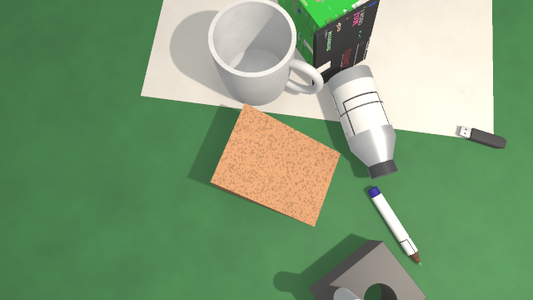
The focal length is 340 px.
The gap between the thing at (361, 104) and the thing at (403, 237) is 9 mm.
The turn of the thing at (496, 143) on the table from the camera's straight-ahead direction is 69°.
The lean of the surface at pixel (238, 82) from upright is 1°.
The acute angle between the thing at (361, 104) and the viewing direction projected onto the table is 14°.
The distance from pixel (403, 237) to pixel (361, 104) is 153 mm.
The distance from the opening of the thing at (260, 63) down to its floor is 86 mm.
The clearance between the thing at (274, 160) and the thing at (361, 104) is 15 mm.
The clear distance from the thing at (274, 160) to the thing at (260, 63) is 13 mm.
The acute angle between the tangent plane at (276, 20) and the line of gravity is 0°.
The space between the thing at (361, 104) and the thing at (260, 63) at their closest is 16 mm.
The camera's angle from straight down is 13°.
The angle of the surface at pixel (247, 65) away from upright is 90°.
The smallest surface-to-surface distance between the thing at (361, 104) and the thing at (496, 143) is 86 mm.
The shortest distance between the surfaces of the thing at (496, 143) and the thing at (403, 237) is 119 mm.
